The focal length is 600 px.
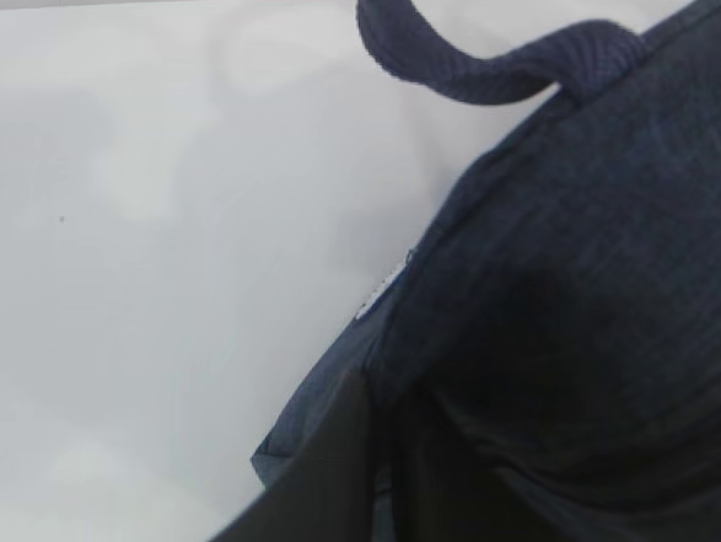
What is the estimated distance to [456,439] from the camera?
91 mm

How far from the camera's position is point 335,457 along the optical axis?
86 mm

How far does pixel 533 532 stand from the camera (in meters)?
0.068

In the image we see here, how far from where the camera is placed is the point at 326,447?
88 millimetres

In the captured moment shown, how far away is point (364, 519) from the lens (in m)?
0.074

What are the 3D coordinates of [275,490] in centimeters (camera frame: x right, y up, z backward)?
(-1.1, -2.8, -7.8)

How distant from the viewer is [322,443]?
89mm

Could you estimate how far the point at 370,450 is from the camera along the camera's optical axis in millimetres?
91

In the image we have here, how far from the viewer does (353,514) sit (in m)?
0.073

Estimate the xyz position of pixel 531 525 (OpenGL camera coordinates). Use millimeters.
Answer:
(20, -29, -70)

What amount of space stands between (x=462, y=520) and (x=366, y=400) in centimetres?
3.6

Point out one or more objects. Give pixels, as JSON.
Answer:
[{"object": "handle", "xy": [495, 71]}, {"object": "bag", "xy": [593, 288]}]
